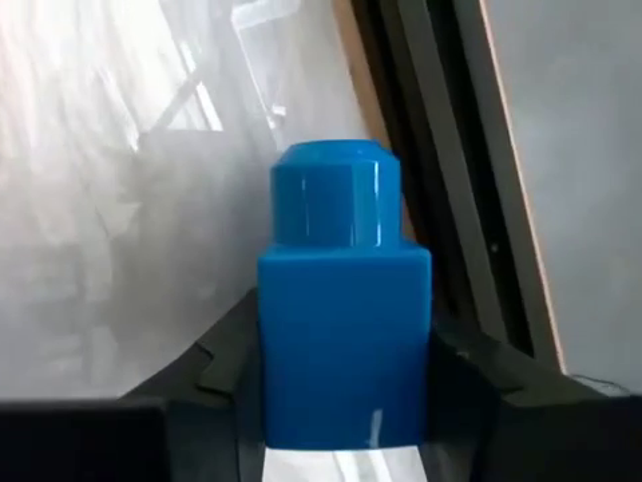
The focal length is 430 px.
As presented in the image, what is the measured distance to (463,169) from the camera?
9.9 centimetres

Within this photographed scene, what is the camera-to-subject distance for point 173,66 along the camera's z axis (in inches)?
3.30

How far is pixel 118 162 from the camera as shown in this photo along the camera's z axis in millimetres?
84

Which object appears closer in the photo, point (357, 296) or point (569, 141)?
point (357, 296)

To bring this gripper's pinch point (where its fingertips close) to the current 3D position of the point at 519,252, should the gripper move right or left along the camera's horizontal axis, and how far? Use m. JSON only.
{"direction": "right", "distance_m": 0.044}

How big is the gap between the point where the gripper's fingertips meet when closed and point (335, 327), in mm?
28

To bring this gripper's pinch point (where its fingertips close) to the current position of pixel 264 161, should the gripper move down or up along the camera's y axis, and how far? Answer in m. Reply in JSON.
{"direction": "up", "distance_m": 0.035}

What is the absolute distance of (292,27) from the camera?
0.285ft

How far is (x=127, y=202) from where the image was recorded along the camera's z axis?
0.278 feet

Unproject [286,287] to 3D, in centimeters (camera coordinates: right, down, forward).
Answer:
(-0.7, 0.9, 8.1)

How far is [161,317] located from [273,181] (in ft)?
0.121

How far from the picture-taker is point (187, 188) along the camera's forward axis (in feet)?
0.287

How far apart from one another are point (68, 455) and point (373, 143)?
73mm

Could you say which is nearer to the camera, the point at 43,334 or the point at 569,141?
the point at 43,334

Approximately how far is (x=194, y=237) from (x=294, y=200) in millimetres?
23

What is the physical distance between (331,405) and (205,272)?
0.037 meters

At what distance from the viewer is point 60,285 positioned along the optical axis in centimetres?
8.2

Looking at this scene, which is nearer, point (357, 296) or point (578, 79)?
point (357, 296)

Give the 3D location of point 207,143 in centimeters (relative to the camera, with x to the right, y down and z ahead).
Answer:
(-2.3, -2.0, 8.7)

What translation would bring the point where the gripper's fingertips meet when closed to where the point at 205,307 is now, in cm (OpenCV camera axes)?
(-2.7, -0.4, -1.8)

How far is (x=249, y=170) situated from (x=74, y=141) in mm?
35

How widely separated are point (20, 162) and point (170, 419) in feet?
0.231

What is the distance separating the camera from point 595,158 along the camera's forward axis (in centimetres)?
10.6

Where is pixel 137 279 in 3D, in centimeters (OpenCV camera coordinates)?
(-3.8, 0.8, 8.7)

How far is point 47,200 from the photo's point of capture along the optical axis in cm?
8.1
